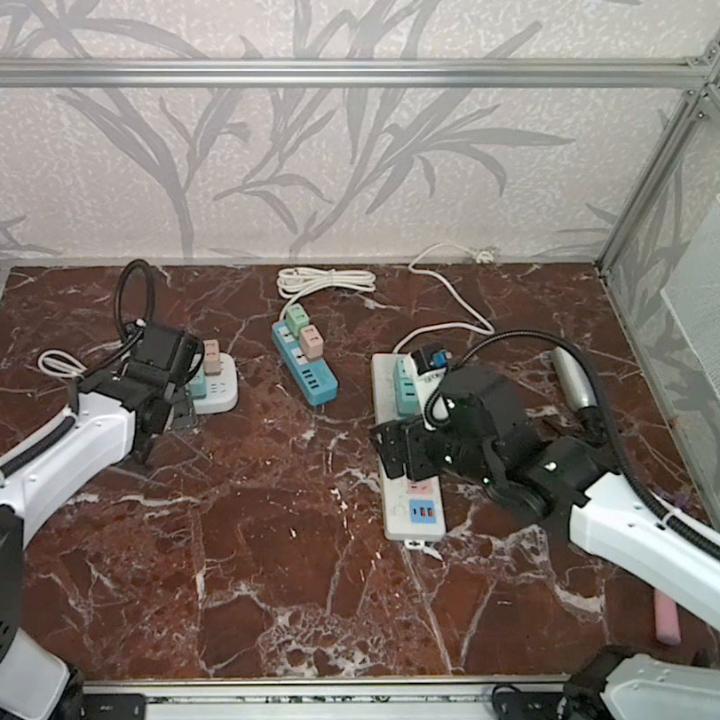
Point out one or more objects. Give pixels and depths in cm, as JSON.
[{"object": "green plug adapter", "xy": [297, 319], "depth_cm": 107.0}, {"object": "blue power strip", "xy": [312, 379], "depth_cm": 104.8}, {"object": "pink plug adapter", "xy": [312, 341], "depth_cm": 103.8}]
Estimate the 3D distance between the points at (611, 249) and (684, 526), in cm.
87.0
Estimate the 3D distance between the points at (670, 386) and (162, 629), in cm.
91.6
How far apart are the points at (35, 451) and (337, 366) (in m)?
0.64
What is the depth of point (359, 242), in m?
1.26
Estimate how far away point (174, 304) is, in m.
1.19
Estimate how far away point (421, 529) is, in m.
0.89
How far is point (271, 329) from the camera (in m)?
1.12
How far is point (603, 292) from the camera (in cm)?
121.8
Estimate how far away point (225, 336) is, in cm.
114.1
